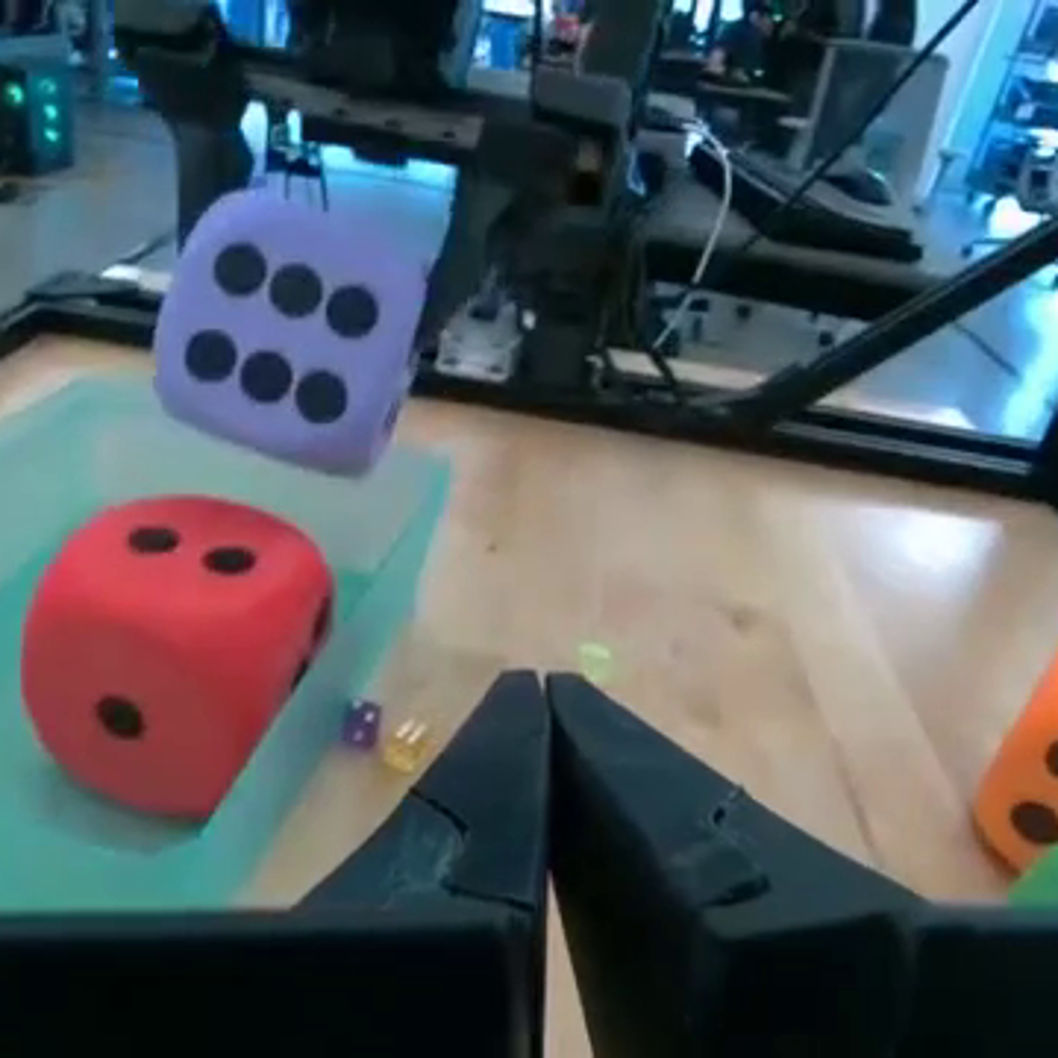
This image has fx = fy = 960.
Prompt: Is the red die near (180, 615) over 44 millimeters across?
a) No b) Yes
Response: b

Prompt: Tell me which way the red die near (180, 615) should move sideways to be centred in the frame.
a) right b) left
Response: a

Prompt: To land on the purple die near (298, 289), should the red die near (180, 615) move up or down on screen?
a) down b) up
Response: b

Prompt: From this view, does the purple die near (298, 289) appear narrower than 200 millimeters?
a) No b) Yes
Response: b

